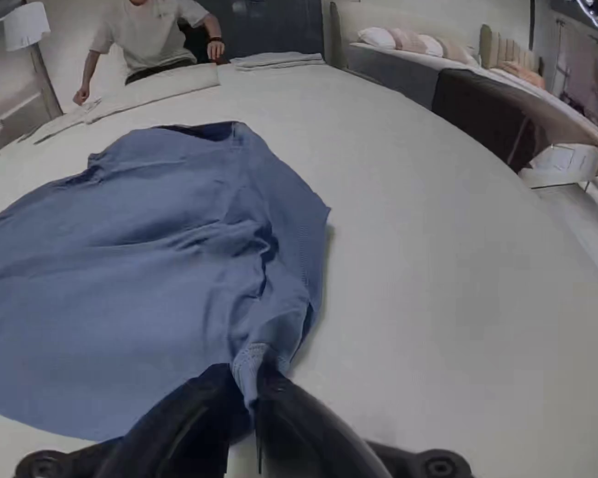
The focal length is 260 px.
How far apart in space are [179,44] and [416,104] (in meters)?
1.252

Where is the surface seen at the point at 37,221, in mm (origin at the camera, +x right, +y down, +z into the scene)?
(-294, -27, 194)

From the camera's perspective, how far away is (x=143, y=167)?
0.829 ft

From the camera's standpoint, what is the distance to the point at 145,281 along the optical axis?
0.148 meters

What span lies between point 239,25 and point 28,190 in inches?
99.30

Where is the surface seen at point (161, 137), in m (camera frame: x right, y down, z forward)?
(-0.166, -0.131, 0.280)

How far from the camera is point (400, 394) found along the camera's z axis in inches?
4.72

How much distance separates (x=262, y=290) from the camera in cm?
14.8

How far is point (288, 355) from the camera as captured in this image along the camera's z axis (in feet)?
0.402

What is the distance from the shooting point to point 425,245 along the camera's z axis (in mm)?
192

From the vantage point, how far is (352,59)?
209.4 centimetres

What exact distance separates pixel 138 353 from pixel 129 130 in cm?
44.9

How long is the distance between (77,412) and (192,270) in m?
0.117

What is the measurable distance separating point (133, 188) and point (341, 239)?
0.205 m

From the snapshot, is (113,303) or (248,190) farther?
(248,190)

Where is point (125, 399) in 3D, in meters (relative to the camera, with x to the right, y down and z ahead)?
(-0.089, 0.086, 0.100)

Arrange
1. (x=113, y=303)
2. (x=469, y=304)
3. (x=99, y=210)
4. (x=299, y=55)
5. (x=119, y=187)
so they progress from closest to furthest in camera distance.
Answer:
(x=113, y=303) < (x=469, y=304) < (x=99, y=210) < (x=119, y=187) < (x=299, y=55)

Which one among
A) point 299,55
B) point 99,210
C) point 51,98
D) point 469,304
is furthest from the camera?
point 51,98

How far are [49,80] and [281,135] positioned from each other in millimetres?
2854

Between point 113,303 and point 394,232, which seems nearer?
point 113,303

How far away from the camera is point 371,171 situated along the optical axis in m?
0.261

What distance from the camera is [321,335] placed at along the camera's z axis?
141mm

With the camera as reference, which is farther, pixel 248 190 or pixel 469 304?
pixel 248 190
